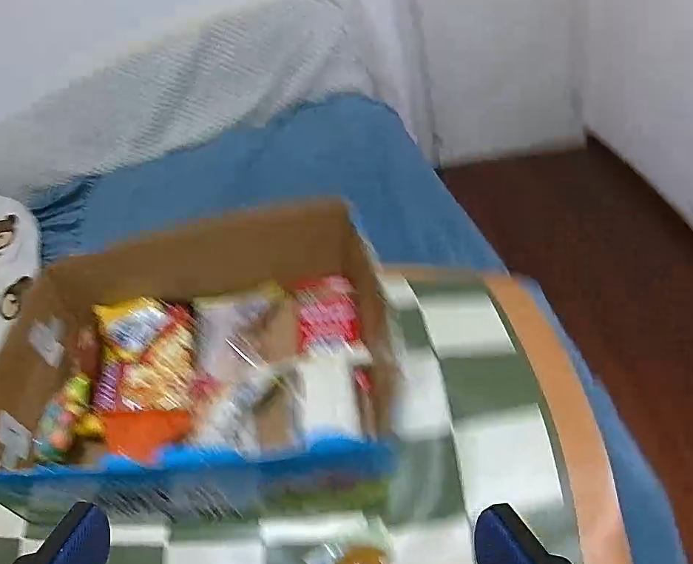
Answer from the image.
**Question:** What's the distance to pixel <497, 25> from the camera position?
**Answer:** Looks like 162.1 centimeters.

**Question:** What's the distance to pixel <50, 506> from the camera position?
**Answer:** Looks like 27.2 centimeters.

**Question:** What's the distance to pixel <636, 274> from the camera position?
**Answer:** Looks like 144.9 centimeters.

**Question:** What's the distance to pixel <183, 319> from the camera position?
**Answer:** Looks like 42.8 centimeters.

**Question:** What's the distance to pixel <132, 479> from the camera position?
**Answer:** Looks like 24.2 centimeters.

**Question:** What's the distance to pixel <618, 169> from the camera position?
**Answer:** Looks like 191.1 centimeters.

